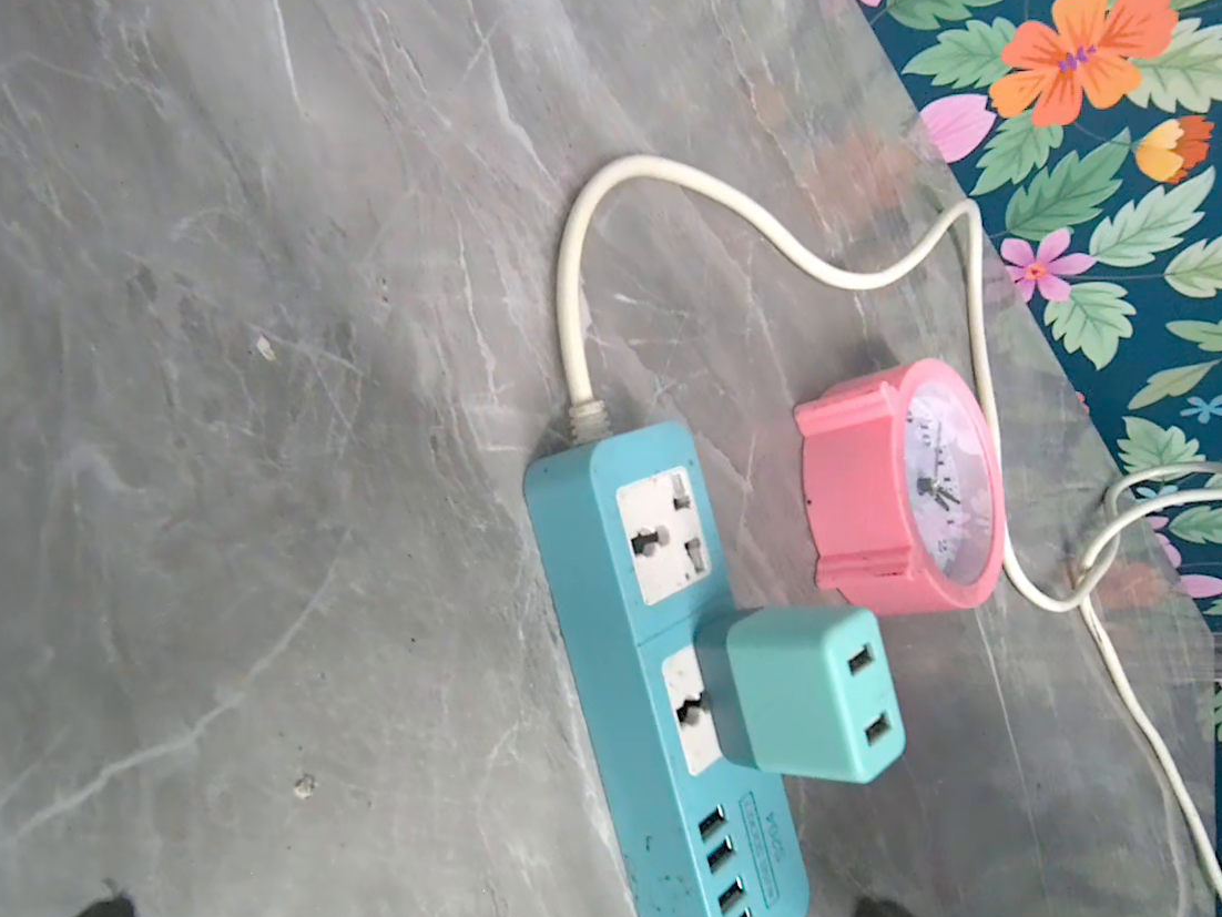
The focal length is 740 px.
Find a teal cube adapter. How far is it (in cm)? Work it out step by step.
Location: (804, 696)
Edge pixels: (736, 713), (892, 678)
Size in pixels = sqrt((892 - 736)**2 + (713 - 678)**2) = 160 px
Real size ~ 4.3 cm
Depth = focal length * real size / size in pixels = 740 * 4.3 / 160 = 19.9 cm
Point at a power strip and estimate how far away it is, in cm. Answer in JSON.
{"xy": [614, 678], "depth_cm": 22.4}
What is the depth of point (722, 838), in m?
0.226
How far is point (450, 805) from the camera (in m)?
0.203
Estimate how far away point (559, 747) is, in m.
0.229
